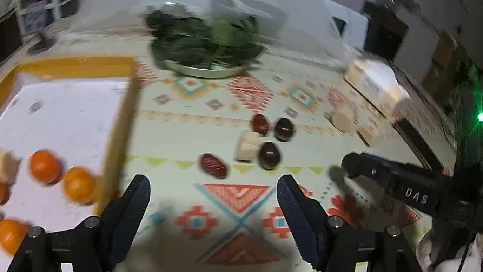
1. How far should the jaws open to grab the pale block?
2.3 centimeters.
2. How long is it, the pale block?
3.4 centimeters.
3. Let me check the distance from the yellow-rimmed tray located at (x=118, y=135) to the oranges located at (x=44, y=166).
8.3 centimeters.
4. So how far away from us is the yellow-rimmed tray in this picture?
19.0 centimeters.
